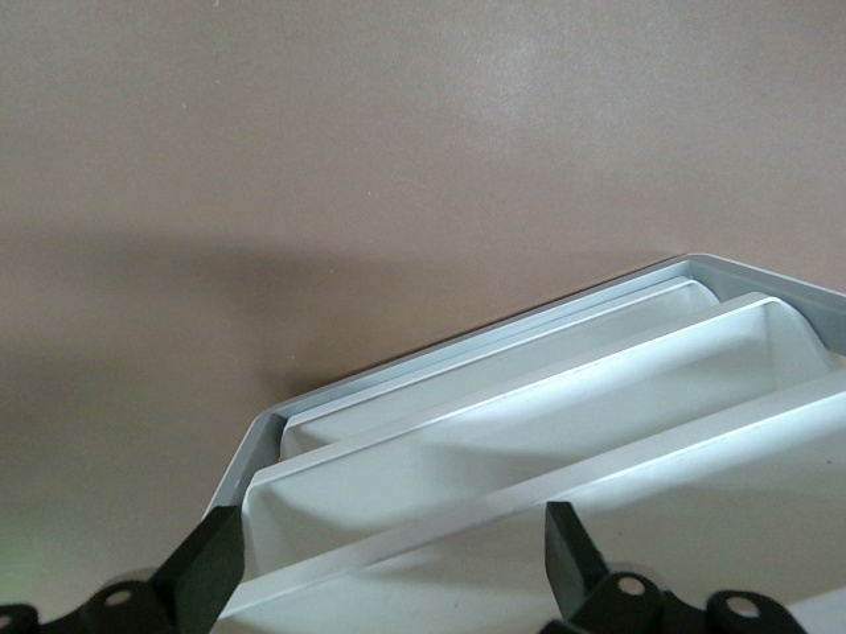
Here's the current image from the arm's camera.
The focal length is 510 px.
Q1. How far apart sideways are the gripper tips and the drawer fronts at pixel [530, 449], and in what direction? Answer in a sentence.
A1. The off-center distance of the drawer fronts at pixel [530, 449] from the gripper centerline is 2.3 in to the right.

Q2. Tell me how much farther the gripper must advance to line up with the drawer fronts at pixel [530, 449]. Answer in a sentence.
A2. Projected onto the approach axis, the distance from the fingertips to the drawer fronts at pixel [530, 449] comes to 3.0 in.

